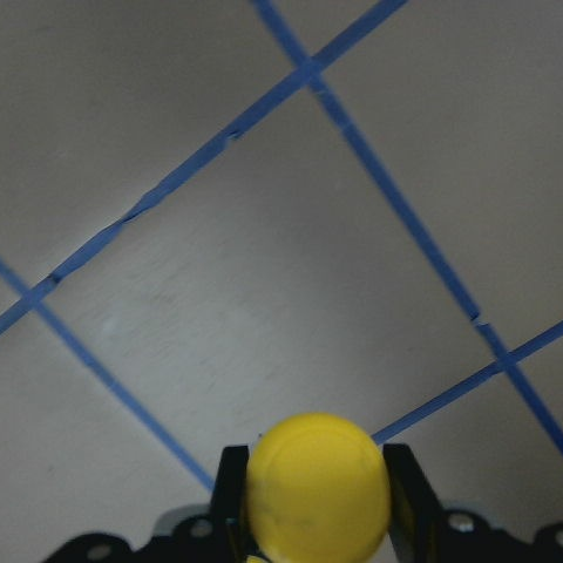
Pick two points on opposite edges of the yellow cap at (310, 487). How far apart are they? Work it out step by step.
Real span ~ 3.6 cm
Edge pixels: (246, 487), (388, 487)
Apparent span = 388 - 246 = 142 px
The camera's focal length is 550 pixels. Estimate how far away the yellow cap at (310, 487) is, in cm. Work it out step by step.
Depth = focal length * real span / apparent span = 550 * 3.6 / 142 = 13.9 cm
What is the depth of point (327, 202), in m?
0.351
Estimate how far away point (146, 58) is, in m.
0.325
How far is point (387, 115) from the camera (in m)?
0.331
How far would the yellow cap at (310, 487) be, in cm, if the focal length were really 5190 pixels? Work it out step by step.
Depth = focal length * real span / apparent span = 5190 * 3.6 / 142 = 131.6 cm
